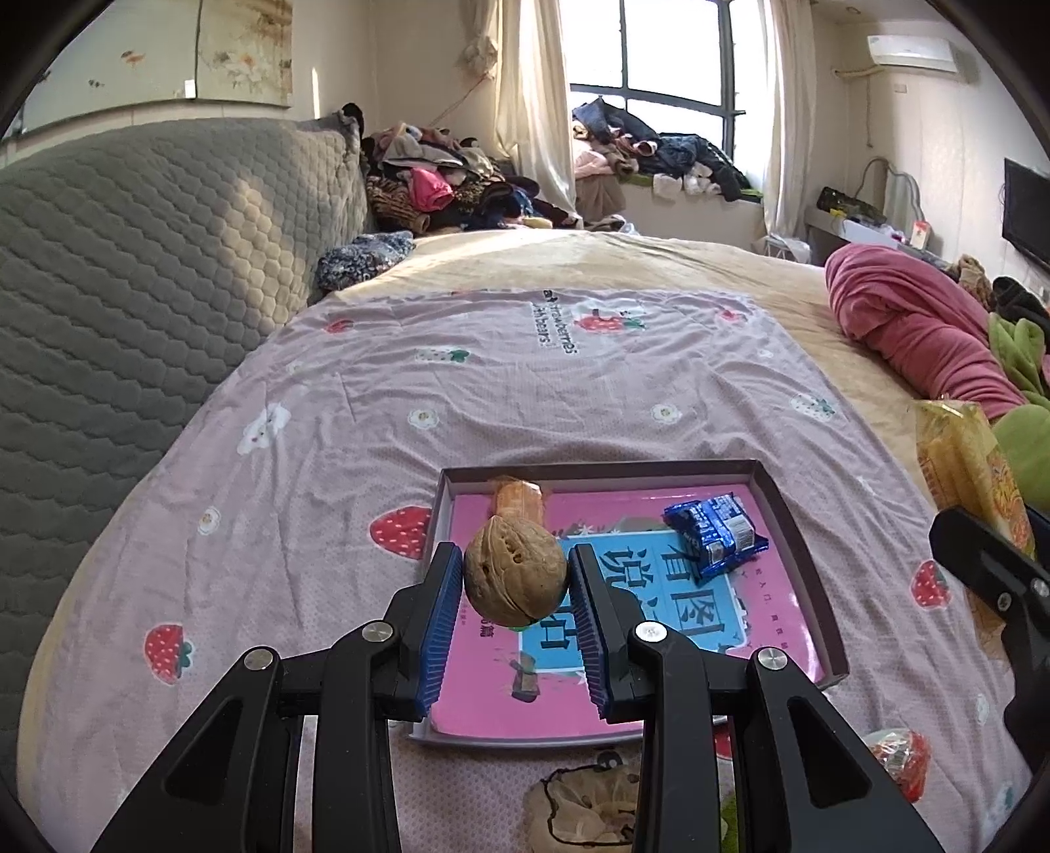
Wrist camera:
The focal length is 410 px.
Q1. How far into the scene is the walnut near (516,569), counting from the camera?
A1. 110 millimetres.

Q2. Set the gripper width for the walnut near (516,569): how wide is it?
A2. 30 millimetres.

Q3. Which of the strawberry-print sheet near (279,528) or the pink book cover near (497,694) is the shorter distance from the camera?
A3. The pink book cover.

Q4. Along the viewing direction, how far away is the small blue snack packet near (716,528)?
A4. 298 millimetres.

